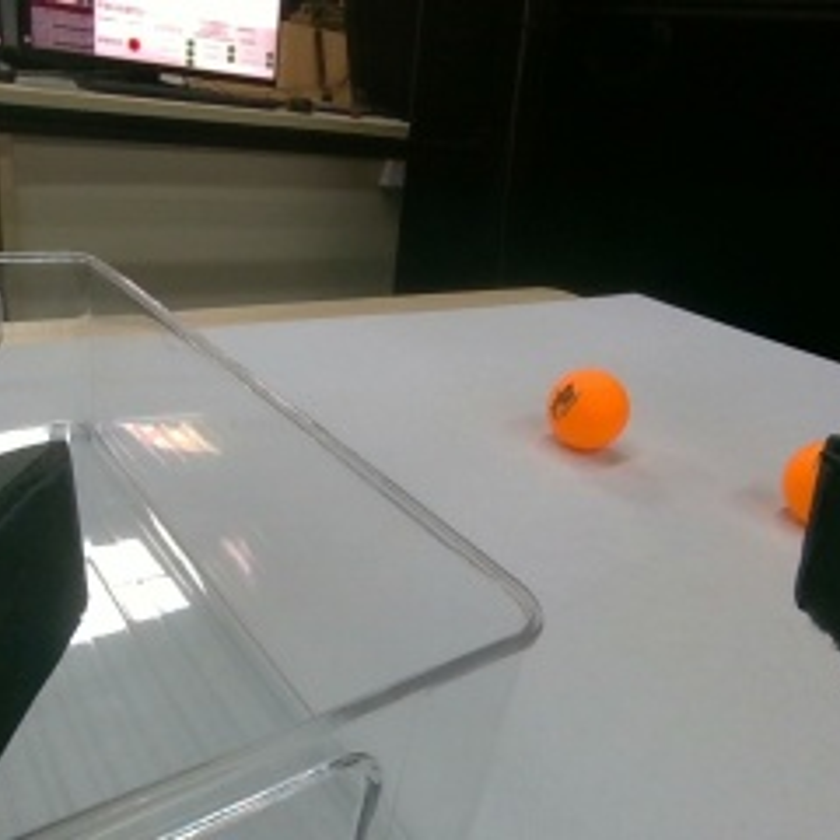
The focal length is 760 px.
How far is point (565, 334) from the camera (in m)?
0.57
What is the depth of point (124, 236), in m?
1.54
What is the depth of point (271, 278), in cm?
176.7
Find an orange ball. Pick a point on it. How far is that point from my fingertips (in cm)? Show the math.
Where the fingertips would meet: at (433, 463), depth ≈ 11.2 cm
Orange ball: at (589, 404), depth ≈ 36.2 cm
Ahead = object depth - fingertip depth = 36.2 - 11.2 = 25.0 cm
Right of the fingertips ≈ 9.9 cm
Down from the fingertips ≈ -1.3 cm
Straight-line distance = √(ahead² + right² + down²) = √(25.0² + 9.9² + (-1.3)²) = 26.9 cm
